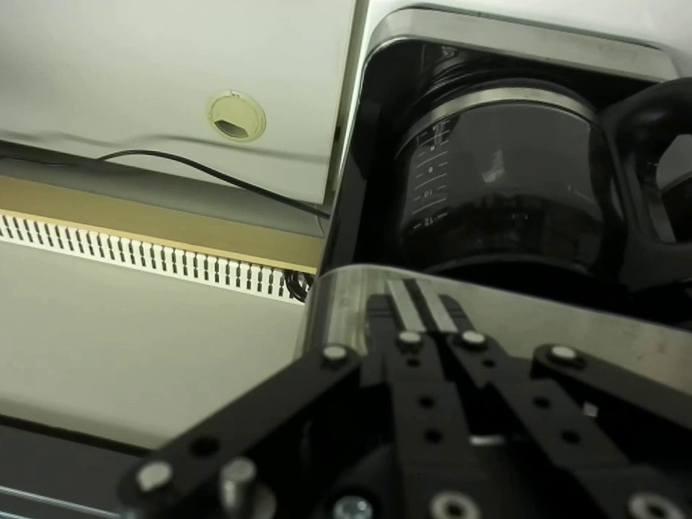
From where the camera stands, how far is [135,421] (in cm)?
51.2

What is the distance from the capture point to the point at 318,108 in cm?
63.3

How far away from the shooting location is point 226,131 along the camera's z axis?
67.4 centimetres

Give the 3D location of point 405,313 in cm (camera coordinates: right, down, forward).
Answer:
(1.6, 1.5, 14.8)

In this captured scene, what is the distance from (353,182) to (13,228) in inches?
19.72

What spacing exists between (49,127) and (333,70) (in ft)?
1.370

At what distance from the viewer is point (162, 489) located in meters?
0.082

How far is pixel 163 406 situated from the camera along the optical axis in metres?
0.527

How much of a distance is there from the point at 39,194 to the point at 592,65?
24.18 inches

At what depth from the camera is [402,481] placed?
0.080m

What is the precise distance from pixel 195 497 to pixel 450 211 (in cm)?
21.9

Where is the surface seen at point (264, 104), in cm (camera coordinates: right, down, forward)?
(-9.9, -18.8, 63.8)

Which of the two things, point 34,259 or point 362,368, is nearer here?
point 362,368

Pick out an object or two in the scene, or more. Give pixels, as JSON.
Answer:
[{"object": "silver band", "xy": [572, 317]}]

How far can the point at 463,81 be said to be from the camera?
0.345 metres

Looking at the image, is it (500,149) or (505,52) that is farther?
(505,52)

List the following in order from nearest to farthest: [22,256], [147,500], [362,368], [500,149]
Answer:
[147,500] < [362,368] < [500,149] < [22,256]

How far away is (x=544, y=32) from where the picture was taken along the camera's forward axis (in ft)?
1.154
